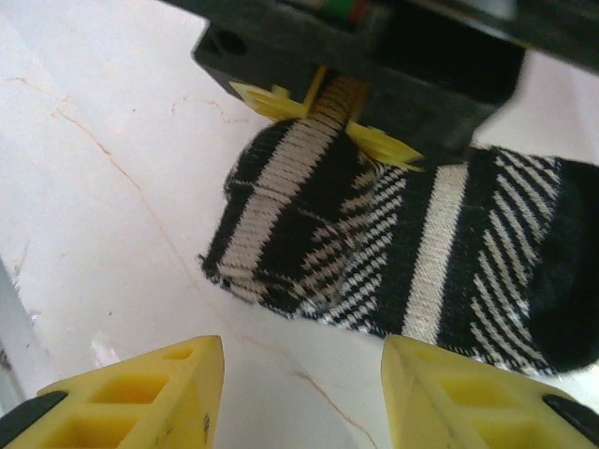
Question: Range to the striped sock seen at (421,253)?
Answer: Somewhere near 12.3 cm.

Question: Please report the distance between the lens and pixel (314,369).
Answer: Estimated at 11.9 cm.

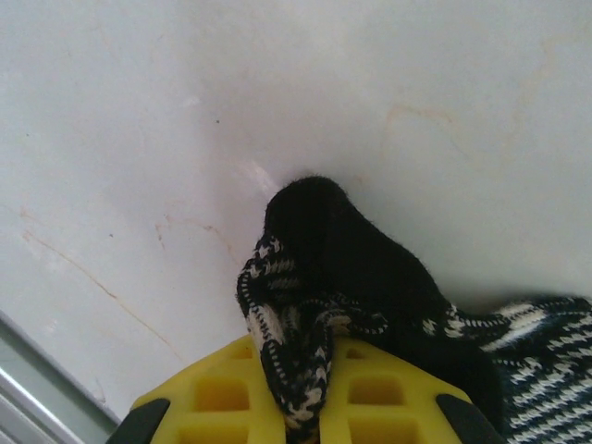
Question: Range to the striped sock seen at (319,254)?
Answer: Somewhere near 9.0 cm.

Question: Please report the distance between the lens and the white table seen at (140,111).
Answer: Estimated at 9.5 cm.

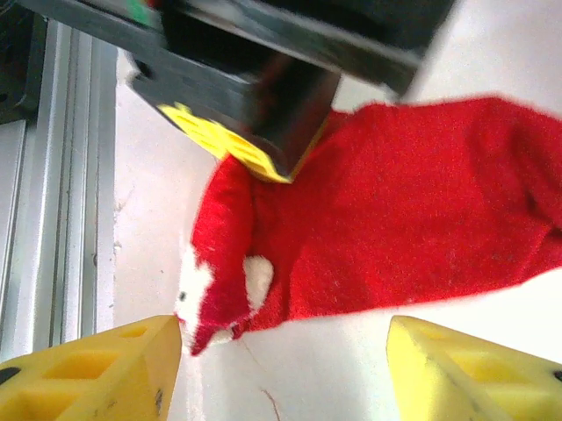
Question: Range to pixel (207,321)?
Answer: Somewhere near 11.9 cm.

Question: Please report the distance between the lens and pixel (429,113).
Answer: Estimated at 15.9 cm.

